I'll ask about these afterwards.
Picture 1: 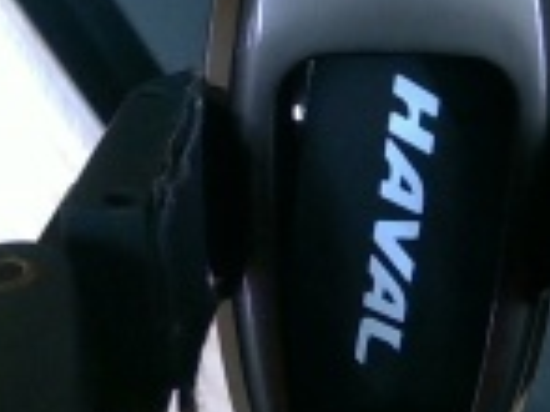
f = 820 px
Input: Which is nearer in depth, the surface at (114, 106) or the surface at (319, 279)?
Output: surface at (319, 279)
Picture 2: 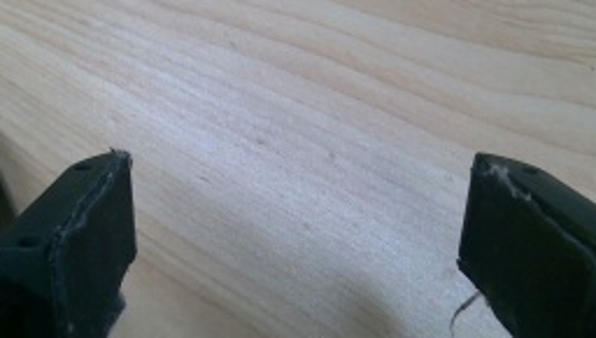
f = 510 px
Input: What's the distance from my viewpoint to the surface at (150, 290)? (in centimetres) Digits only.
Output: 12.6
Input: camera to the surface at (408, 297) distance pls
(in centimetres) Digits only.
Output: 13.4
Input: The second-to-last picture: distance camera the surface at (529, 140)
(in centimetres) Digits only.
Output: 8.3
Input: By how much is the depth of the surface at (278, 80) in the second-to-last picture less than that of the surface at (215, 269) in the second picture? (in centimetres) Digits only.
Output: 4.7
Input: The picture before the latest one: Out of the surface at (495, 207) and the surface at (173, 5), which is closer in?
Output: surface at (495, 207)
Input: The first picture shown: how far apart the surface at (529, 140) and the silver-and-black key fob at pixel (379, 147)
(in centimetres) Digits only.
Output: 1.5
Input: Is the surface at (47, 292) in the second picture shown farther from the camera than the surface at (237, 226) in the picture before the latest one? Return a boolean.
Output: false
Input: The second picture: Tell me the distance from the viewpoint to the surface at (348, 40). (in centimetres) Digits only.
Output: 16.4
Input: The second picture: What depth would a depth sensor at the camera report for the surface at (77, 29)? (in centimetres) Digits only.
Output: 15.3
